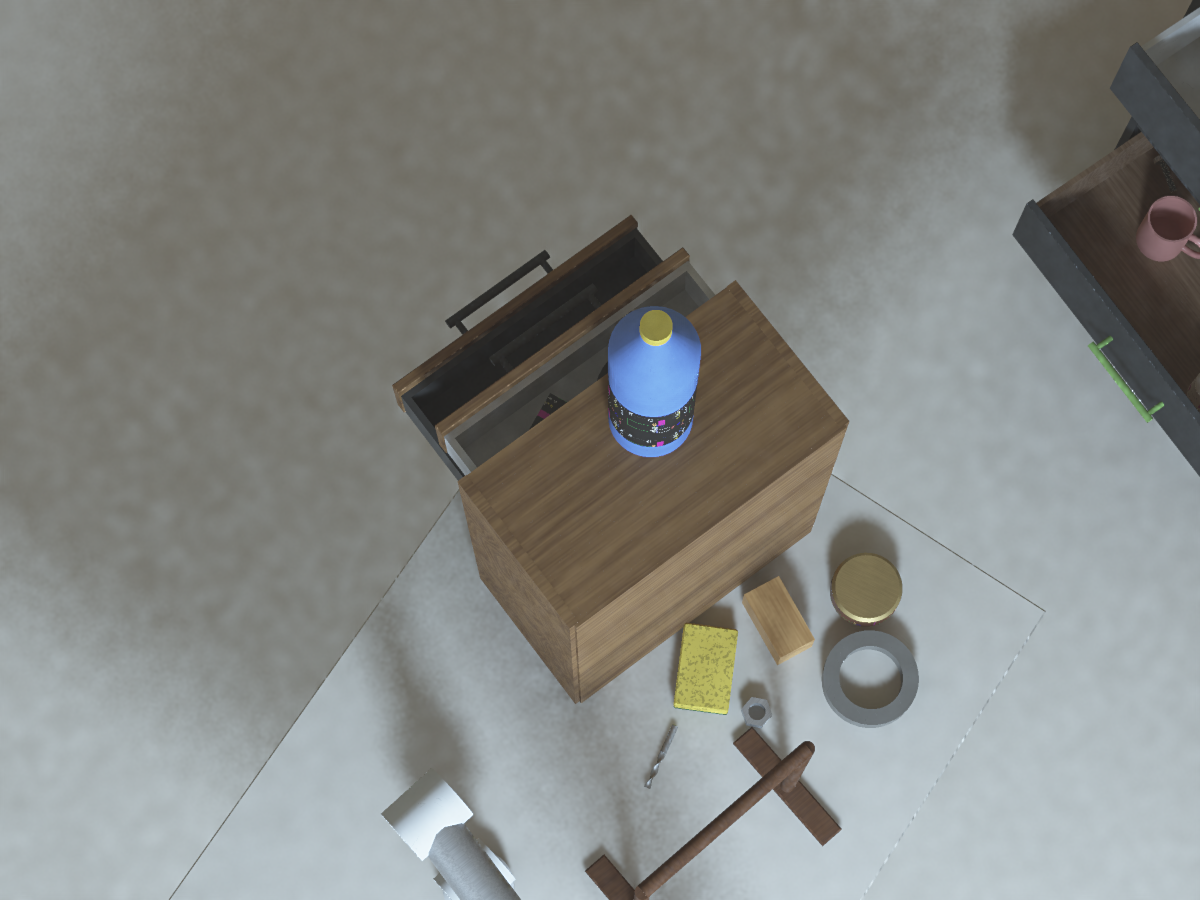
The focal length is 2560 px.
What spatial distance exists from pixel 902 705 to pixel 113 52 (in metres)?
1.803

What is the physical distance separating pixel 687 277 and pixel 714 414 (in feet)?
0.564

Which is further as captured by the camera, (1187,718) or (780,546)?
(1187,718)

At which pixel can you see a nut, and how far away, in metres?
[759,703], 3.037 metres

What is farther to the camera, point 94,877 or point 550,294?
point 94,877

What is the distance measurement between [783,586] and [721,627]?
90mm

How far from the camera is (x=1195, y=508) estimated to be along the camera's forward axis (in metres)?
3.879

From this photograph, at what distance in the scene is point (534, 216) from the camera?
4001mm

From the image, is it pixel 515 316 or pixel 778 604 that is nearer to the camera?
pixel 515 316

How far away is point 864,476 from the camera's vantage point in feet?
12.774

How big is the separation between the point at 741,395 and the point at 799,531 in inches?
17.04

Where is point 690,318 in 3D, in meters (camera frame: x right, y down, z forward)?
(0.094, -0.137, 2.667)

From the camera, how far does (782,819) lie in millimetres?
3019

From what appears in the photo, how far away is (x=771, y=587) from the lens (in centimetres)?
303.8

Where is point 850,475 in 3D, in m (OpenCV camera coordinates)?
(0.381, 0.039, 3.894)

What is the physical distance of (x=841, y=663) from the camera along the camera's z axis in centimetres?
304.1

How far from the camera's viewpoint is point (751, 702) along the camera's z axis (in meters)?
3.037

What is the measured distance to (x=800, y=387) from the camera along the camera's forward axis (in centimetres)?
264.8
